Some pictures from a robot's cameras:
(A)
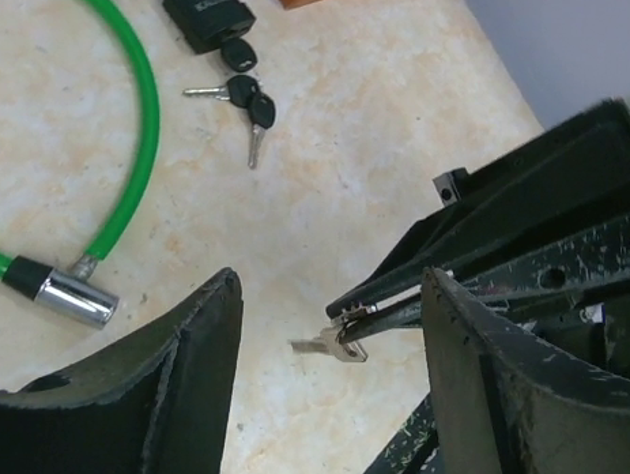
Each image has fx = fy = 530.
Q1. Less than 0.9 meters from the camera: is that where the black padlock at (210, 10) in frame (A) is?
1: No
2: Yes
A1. 2: Yes

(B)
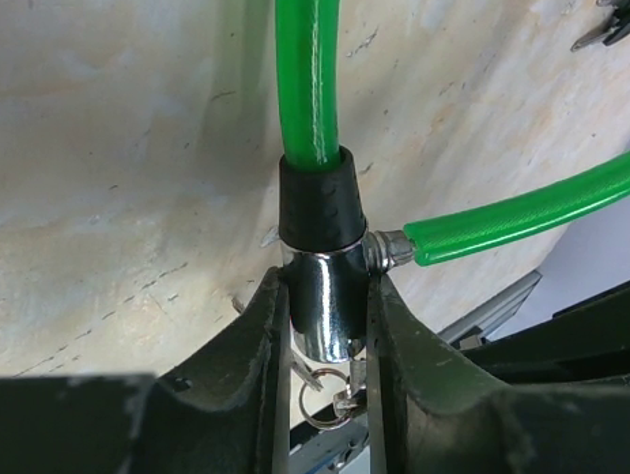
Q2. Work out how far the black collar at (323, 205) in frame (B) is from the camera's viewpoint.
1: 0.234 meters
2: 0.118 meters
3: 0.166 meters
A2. 2: 0.118 meters

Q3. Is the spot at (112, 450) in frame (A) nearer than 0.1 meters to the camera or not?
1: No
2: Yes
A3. 2: Yes

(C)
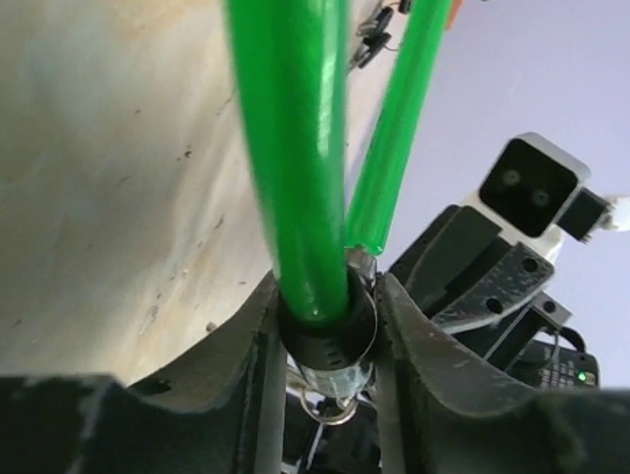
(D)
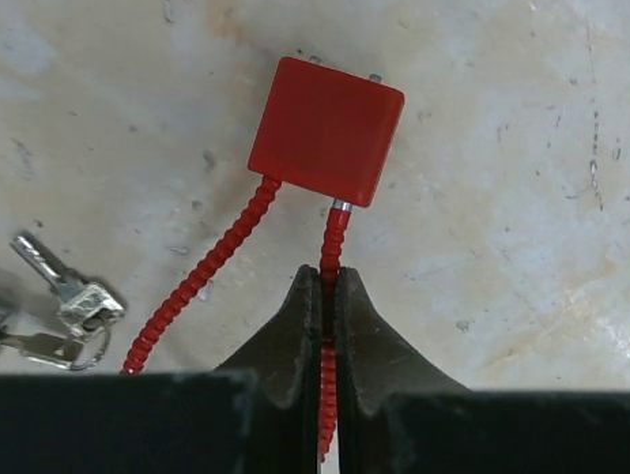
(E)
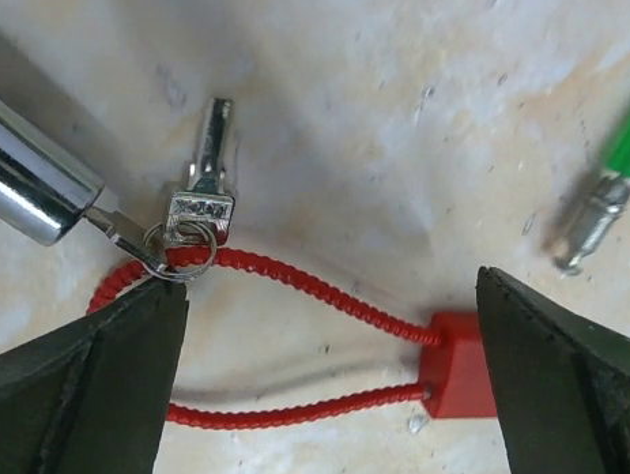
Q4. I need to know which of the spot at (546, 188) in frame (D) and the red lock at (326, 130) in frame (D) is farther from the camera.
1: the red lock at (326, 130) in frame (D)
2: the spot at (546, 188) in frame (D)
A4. 2: the spot at (546, 188) in frame (D)

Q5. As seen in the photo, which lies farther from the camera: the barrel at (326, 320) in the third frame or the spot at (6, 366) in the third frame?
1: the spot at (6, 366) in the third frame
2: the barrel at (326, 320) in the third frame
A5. 2: the barrel at (326, 320) in the third frame

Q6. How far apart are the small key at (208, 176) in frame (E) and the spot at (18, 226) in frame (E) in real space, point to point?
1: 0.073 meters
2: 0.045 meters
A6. 2: 0.045 meters

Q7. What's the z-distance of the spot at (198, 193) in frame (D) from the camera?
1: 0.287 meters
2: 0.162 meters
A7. 2: 0.162 meters

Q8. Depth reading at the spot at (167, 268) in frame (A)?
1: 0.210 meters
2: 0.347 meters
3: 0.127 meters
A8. 2: 0.347 meters

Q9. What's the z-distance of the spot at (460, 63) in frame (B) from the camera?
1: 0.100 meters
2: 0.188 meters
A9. 2: 0.188 meters

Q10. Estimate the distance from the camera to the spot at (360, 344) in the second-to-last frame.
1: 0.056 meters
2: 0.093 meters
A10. 2: 0.093 meters

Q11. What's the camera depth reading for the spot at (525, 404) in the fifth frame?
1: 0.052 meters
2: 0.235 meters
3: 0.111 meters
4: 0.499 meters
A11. 3: 0.111 meters

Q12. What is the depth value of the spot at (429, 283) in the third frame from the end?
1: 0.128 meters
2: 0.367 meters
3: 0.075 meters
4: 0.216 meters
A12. 4: 0.216 meters

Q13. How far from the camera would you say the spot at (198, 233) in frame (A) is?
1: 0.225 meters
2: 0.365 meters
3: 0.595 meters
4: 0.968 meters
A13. 2: 0.365 meters

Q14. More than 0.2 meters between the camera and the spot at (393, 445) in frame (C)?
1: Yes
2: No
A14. 2: No

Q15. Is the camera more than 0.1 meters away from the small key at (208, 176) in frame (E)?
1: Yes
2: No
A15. 1: Yes

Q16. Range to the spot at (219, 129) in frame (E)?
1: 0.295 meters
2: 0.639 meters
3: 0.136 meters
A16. 3: 0.136 meters

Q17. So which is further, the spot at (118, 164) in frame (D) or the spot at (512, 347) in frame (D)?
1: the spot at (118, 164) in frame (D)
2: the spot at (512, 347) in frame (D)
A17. 2: the spot at (512, 347) in frame (D)

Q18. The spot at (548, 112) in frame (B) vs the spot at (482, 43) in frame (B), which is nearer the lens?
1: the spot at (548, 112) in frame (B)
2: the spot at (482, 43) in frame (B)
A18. 2: the spot at (482, 43) in frame (B)

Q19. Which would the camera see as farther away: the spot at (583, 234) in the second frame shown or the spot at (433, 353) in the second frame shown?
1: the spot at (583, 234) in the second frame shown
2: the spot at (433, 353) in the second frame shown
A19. 1: the spot at (583, 234) in the second frame shown

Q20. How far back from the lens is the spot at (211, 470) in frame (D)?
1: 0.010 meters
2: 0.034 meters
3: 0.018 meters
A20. 2: 0.034 meters

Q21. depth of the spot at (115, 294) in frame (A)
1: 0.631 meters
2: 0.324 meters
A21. 2: 0.324 meters

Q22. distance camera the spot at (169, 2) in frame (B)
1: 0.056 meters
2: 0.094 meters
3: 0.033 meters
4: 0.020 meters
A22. 2: 0.094 meters

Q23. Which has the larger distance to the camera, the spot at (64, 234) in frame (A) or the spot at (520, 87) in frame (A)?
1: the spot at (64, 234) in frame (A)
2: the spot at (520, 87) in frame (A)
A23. 2: the spot at (520, 87) in frame (A)

